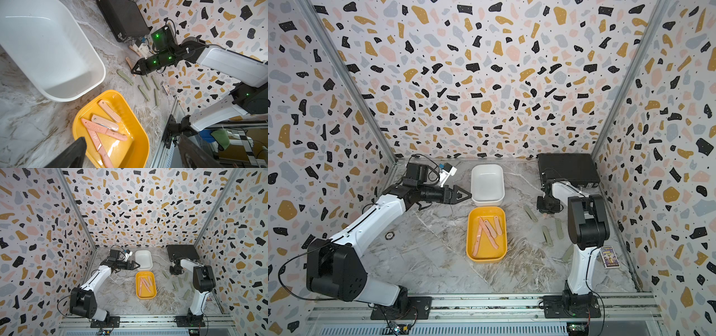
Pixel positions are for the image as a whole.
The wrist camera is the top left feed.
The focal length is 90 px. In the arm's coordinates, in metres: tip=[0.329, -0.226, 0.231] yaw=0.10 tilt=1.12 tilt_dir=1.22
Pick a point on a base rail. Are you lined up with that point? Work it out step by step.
Base rail: at (159, 151)
Going straight down, the gripper lands at: (75, 140)
Gap right in the picture ≈ 0.378 m
Gap up in the picture ≈ -0.045 m
Picture right, in the arm's axes = (cos(yaw), sin(yaw)) = (cos(0.10), sin(0.10)) = (0.995, 0.100)
Picture up, in the arm's axes = (-sin(yaw), cos(yaw)) = (-0.100, 0.995)
Move = gap right × picture right + gap up × picture up = 0.378 × (0.995, 0.100) + (-0.045) × (-0.100, 0.995) = (0.381, -0.007) m
New position = tip + move = (0.329, -0.226) + (0.381, -0.007) = (0.710, -0.233) m
Distance to move = √(0.381² + (-0.007)²) = 0.381 m
Lined up (within 0.02 m)? 0.381 ≥ 0.02, so no
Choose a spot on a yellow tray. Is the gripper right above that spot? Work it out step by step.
Yellow tray: at (143, 134)
Going straight down, the gripper lands at: (75, 140)
Gap right in the picture ≈ 0.200 m
Gap up in the picture ≈ 0.014 m
Picture right, in the arm's axes = (cos(yaw), sin(yaw)) = (cos(0.10), sin(0.10)) = (0.995, 0.100)
Picture up, in the arm's axes = (-sin(yaw), cos(yaw)) = (-0.100, 0.995)
Move = gap right × picture right + gap up × picture up = 0.200 × (0.995, 0.100) + 0.014 × (-0.100, 0.995) = (0.198, 0.034) m
New position = tip + move = (0.329, -0.226) + (0.198, 0.034) = (0.527, -0.192) m
Distance to move = √(0.198² + 0.034²) = 0.201 m
Lined up (within 0.02 m)? 0.201 ≥ 0.02, so no
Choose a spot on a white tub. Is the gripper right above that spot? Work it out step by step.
White tub: at (93, 58)
Going straight down, the gripper lands at: (75, 140)
Gap right in the picture ≈ -0.016 m (as if seen from straight overhead; perspective puts the point's pixel right of the landing spot)
Gap up in the picture ≈ 0.206 m
Picture right, in the arm's axes = (cos(yaw), sin(yaw)) = (cos(0.10), sin(0.10)) = (0.995, 0.100)
Picture up, in the arm's axes = (-sin(yaw), cos(yaw)) = (-0.100, 0.995)
Move = gap right × picture right + gap up × picture up = -0.016 × (0.995, 0.100) + 0.206 × (-0.100, 0.995) = (-0.037, 0.203) m
New position = tip + move = (0.329, -0.226) + (-0.037, 0.203) = (0.292, -0.023) m
Distance to move = √((-0.037)² + 0.203²) = 0.206 m
Lined up (within 0.02 m)? 0.206 ≥ 0.02, so no
